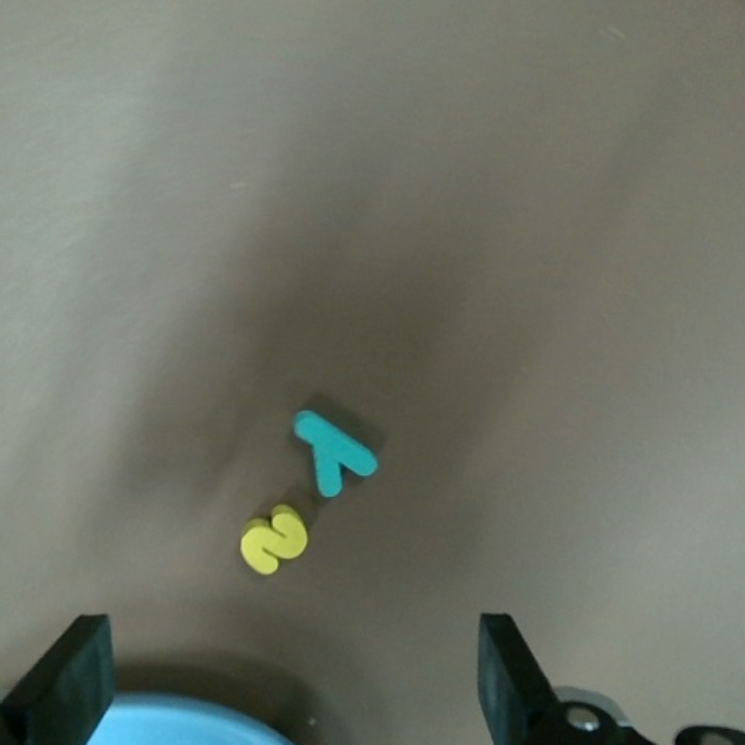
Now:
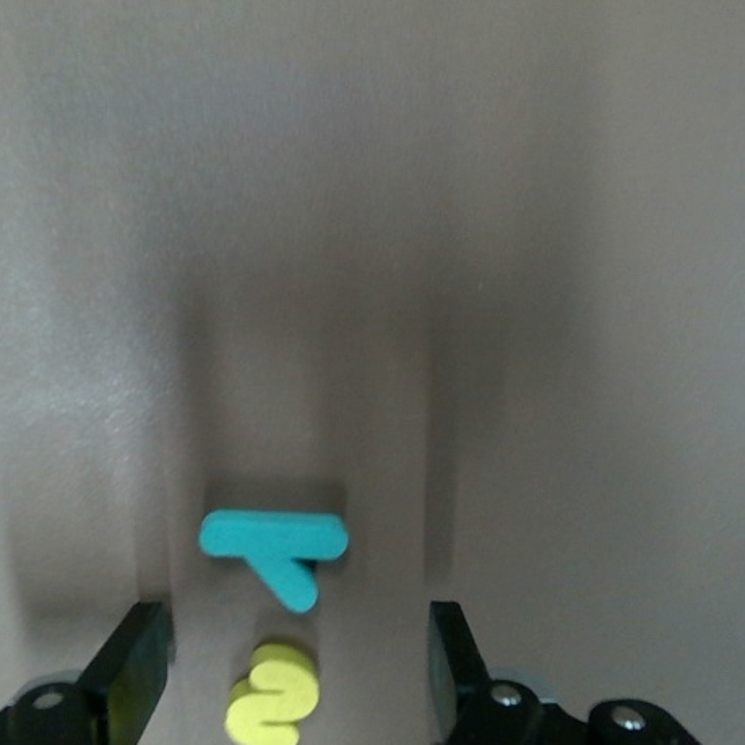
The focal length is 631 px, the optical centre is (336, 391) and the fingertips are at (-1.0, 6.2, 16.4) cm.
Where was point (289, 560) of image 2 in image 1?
[336, 462]
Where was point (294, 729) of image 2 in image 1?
[277, 562]
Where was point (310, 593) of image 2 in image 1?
[337, 487]
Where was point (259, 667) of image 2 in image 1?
[280, 515]
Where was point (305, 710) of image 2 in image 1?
[292, 554]
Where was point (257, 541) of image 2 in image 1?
[325, 441]
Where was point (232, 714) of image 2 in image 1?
[249, 535]
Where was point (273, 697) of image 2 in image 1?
[278, 536]
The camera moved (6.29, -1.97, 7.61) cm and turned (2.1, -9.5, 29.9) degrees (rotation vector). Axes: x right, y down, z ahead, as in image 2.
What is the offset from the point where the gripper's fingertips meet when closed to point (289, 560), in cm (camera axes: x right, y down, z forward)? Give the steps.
Match in image 1: (336, 462)
Lens distortion: small
With the camera's turn undone = (336, 462) rotated by (-2.1, 9.5, -29.9) degrees = (480, 449)
Disparity in x = 480 - 289 = 191 px
Pixels from centre = 480 - 336 = 144 px
Depth = (focal length * move right - pixels from centre * move ahead) / disparity = (631 * 6.29 - 144 * 7.61) / 191 = (3968.99 - 1095.84) / 191 = 2873.15 / 191 = 15.0 cm
Right of the camera = (x - centre x) * depth / focal length = (289 - 336) * 15.0 / 631 = -1.1 cm
Down from the camera = (y - centre y) * depth / focal length = (560 - 391) * 15.0 / 631 = 4.0 cm
From the fingertips = (right, down, depth) - fingertips = (-1.1, 4.0, 15.0) - (-1.0, 6.2, 16.4) = (-0.1, -2.2, -1.4) cm
Is that point where the fingertips would close? no
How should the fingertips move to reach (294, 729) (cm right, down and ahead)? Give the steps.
Match in image 1: (277, 562)
Lens distortion: small
With the camera's turn undone = (277, 562) rotated by (-2.1, 9.5, -29.9) degrees = (478, 568)
Disparity in x = 478 - 294 = 184 px
Pixels from centre = 478 - 336 = 142 px
Depth = (focal length * move right - pixels from centre * move ahead) / disparity = (631 * 6.29 - 142 * 7.61) / 184 = (3968.99 - 1080.62) / 184 = 2888.37 / 184 = 15.7 cm
Right of the camera = (x - centre x) * depth / focal length = (294 - 336) * 15.7 / 631 = -1.0 cm
Down from the camera = (y - centre y) * depth / focal length = (729 - 391) * 15.7 / 631 = 8.4 cm
From the fingertips = (right, down, depth) - fingertips = (-1.0, 8.4, 15.7) - (-1.0, 6.2, 16.4) = (0.0, 2.2, -0.7) cm
Is that point where the fingertips would close? no
